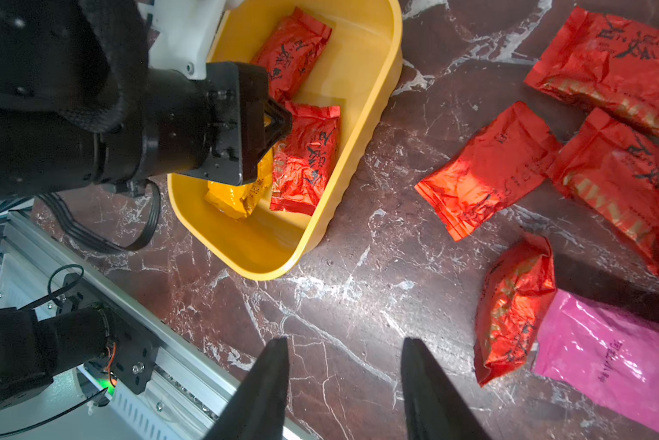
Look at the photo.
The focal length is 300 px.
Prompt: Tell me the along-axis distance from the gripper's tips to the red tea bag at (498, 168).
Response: Looks like 13.7 centimeters.

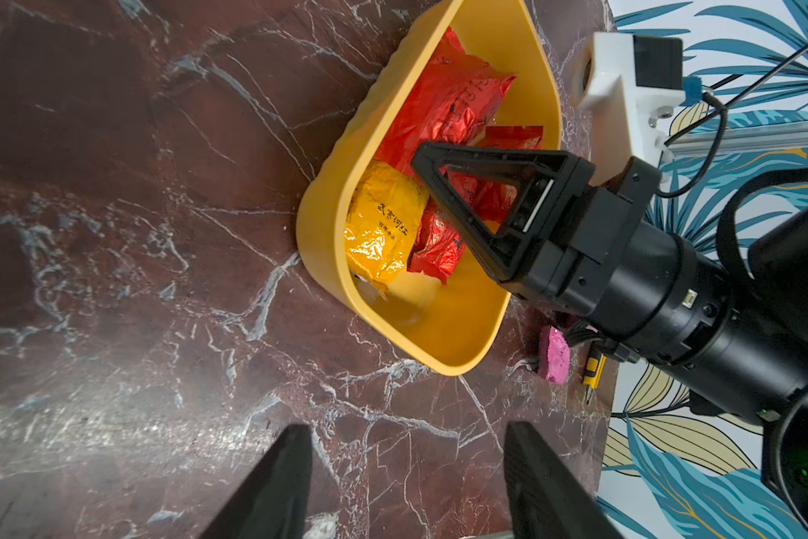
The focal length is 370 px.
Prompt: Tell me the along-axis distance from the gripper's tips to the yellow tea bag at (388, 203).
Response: Looks like 13.9 centimeters.

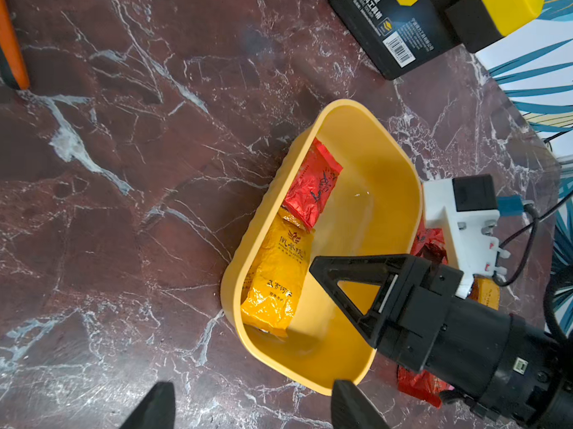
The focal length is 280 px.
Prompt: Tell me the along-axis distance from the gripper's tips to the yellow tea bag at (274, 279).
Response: Looks like 14.5 centimeters.

